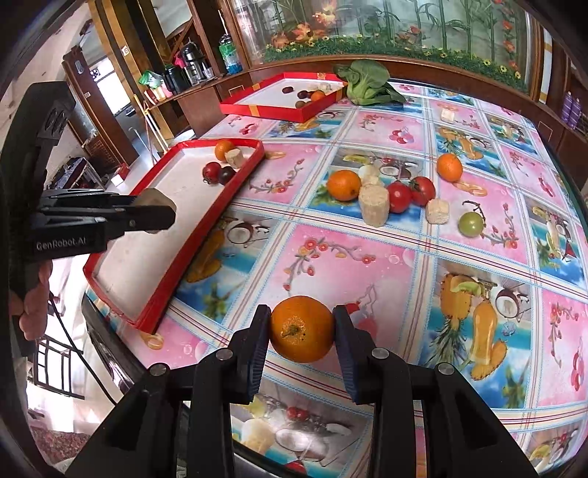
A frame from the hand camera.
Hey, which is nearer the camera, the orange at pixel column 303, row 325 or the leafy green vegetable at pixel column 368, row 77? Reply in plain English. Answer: The orange sits closer.
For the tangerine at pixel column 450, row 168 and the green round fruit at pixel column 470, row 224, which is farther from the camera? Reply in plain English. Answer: Probably the tangerine.
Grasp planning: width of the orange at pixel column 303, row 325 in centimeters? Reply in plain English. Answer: Roughly 3.0 cm.
